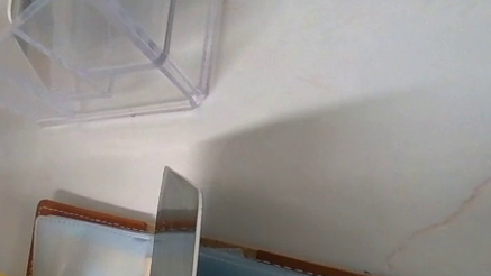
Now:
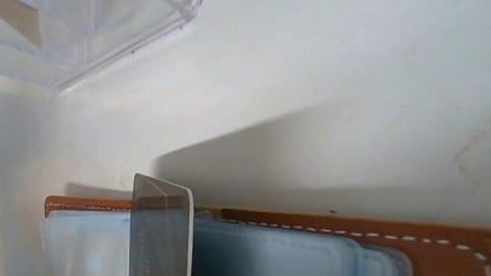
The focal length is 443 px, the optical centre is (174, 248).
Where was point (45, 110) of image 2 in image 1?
[22, 137]
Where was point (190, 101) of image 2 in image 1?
[185, 170]
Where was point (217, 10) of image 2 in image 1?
[219, 108]
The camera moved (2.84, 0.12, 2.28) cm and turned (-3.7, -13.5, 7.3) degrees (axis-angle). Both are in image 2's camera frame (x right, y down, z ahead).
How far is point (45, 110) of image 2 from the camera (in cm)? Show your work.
Same point in image 1: (22, 137)
Lens distortion: small
Corrected for the turn = (22, 137) rotated by (3.7, 13.5, -7.3) degrees = (116, 126)
Parallax in x = 116 - 45 = 71 px
Pixels from centre = 116 - 174 = -58 px
Depth = (focal length * move right - pixels from centre * move ahead) / parallax = (443 * 2.84 - (-58) * 2.28) / 71 = (1258.12 - (-132.24)) / 71 = 1390.36 / 71 = 19.6 cm
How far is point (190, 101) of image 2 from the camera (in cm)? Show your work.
Same point in image 1: (185, 170)
Lens distortion: small
Corrected for the turn = (185, 170) rotated by (3.7, 13.5, -7.3) degrees = (280, 129)
Parallax in x = 280 - 190 = 90 px
Pixels from centre = 280 - 174 = 106 px
Depth = (focal length * move right - pixels from centre * move ahead) / parallax = (443 * 2.84 - 106 * 2.28) / 90 = (1258.12 - 241.68) / 90 = 1016.44 / 90 = 11.3 cm
